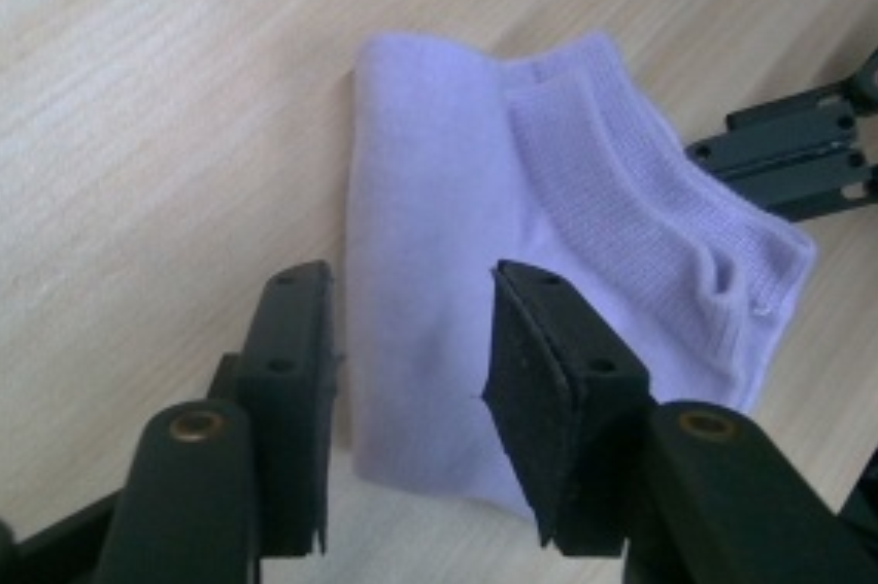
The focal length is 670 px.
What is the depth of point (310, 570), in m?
0.13
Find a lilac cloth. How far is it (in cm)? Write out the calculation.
Pixel: (520, 165)
Endpoints: (347, 275), (805, 275)
Size in pixels = 805 - 347 = 458 px
Actual size: about 9.1 cm
Depth = focal length * actual size / size in pixels = 670 * 9.1 / 458 = 13.3 cm
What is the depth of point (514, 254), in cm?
13.3
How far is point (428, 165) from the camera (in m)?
0.13
